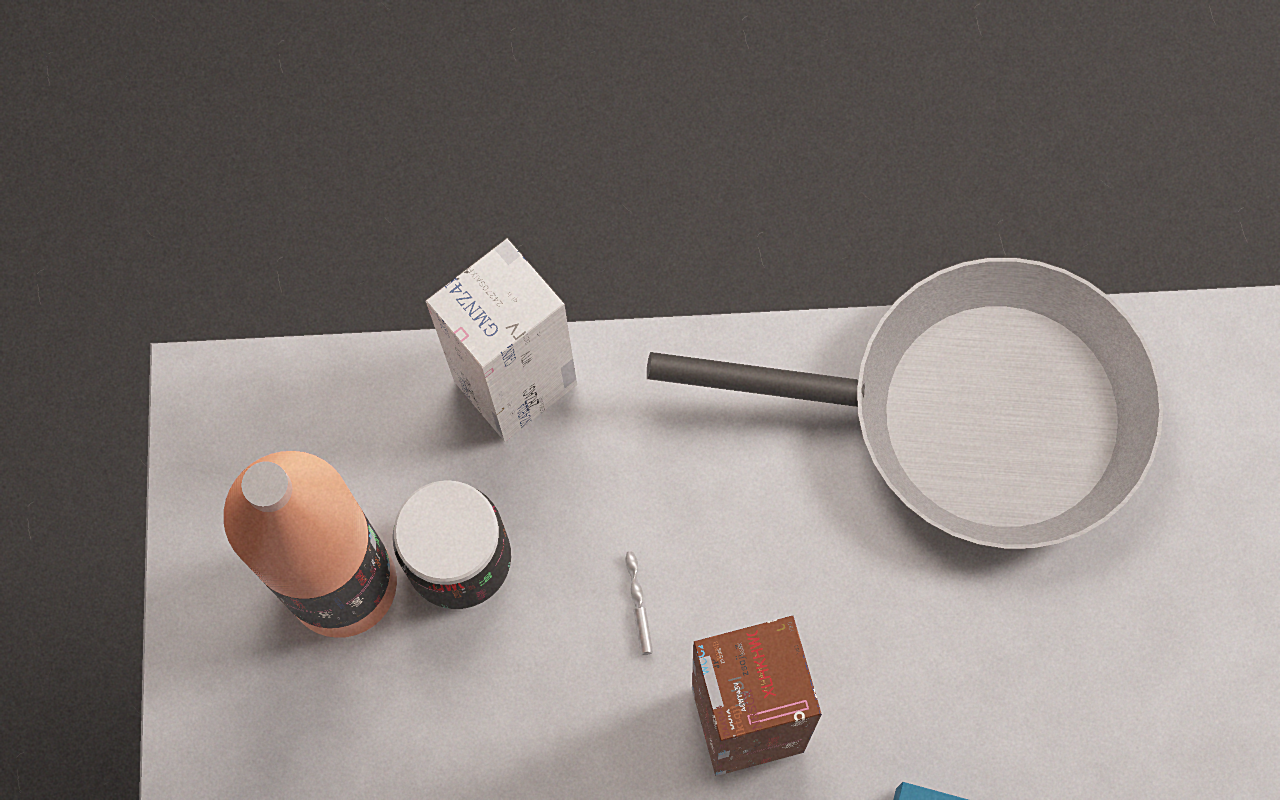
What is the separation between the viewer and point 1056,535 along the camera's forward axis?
1.566 m

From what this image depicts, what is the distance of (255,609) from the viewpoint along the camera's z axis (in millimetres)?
1599

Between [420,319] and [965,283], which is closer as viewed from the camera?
[965,283]

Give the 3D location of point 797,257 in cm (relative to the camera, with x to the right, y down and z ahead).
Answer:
(19.1, -17.3, 245.0)

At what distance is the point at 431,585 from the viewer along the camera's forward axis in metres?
1.521

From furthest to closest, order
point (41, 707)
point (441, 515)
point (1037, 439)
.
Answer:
point (41, 707) → point (1037, 439) → point (441, 515)

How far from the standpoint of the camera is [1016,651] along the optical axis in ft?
5.176

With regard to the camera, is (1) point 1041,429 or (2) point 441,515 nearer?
(2) point 441,515

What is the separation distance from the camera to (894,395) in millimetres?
1636

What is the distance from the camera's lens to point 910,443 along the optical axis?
1.624m

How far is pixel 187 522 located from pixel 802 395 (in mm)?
503

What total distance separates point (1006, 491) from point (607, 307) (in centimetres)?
90.8

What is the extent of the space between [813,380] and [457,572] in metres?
0.320

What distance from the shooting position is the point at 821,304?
2.432 m

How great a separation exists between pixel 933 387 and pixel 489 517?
0.384 m

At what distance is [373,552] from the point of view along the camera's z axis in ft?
4.860

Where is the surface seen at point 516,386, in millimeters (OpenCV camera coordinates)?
(-94, -10, 1538)

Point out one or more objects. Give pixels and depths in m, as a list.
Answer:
- box [505, 339]: 1.453 m
